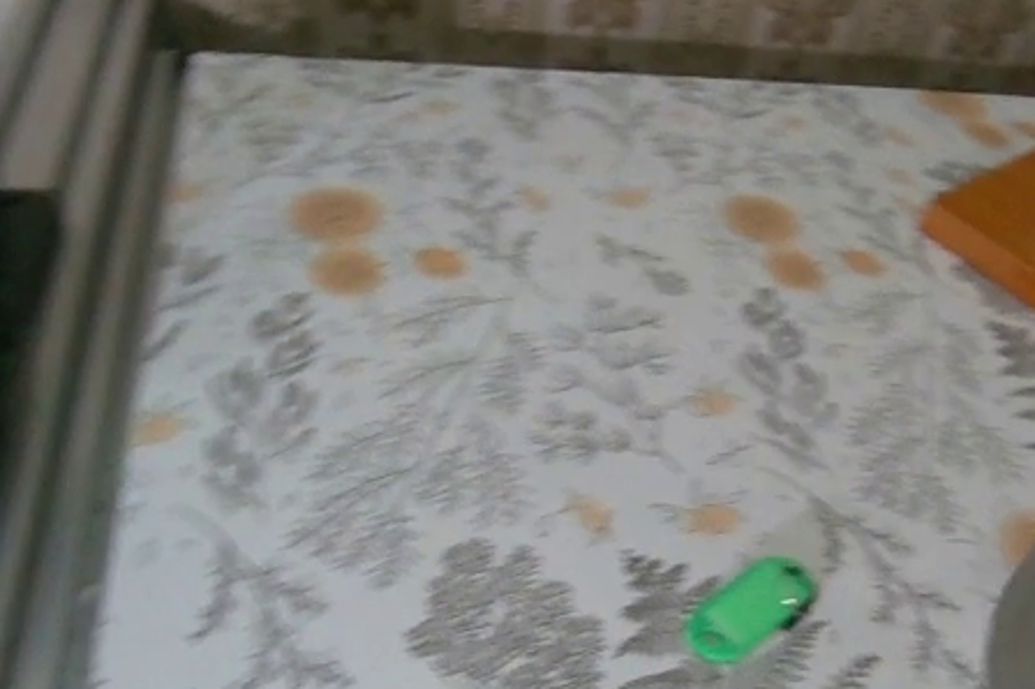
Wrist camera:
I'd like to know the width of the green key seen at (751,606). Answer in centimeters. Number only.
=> 2.2
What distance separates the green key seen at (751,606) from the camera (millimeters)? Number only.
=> 292
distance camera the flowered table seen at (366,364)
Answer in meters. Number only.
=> 0.343
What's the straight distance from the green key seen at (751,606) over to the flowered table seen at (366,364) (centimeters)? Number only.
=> 17.1
